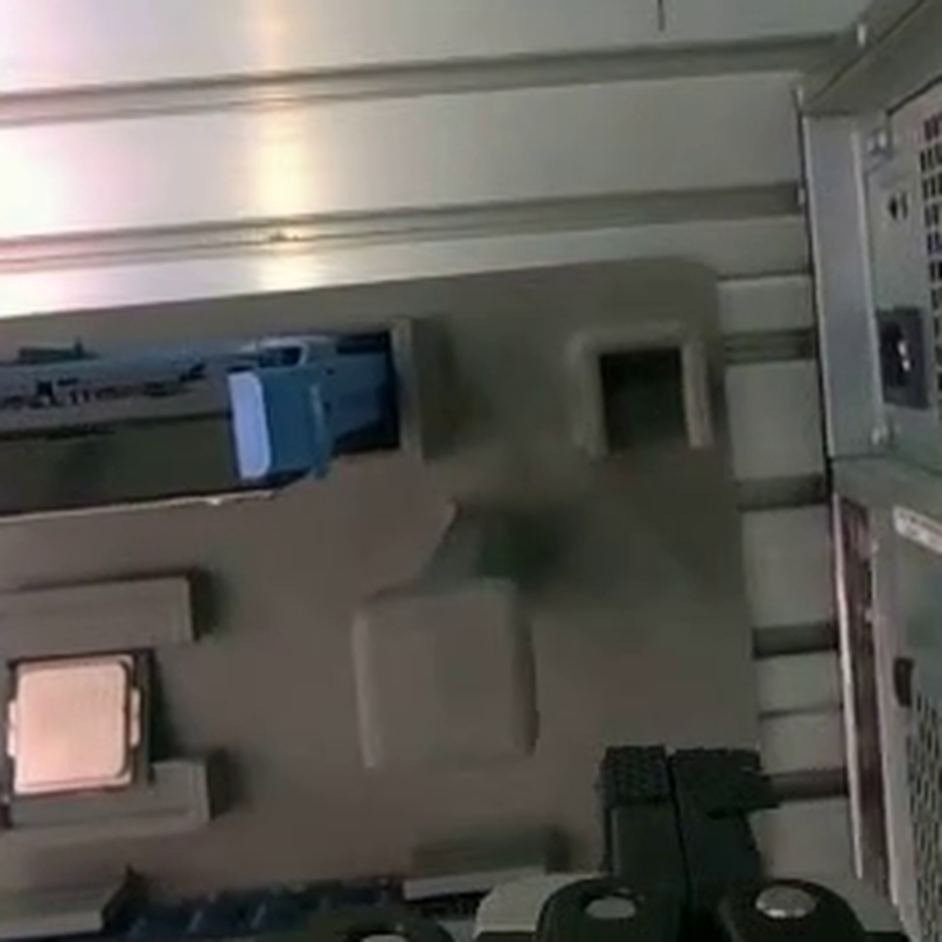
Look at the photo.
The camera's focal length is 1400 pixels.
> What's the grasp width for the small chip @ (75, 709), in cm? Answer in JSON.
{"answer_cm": 3.3}
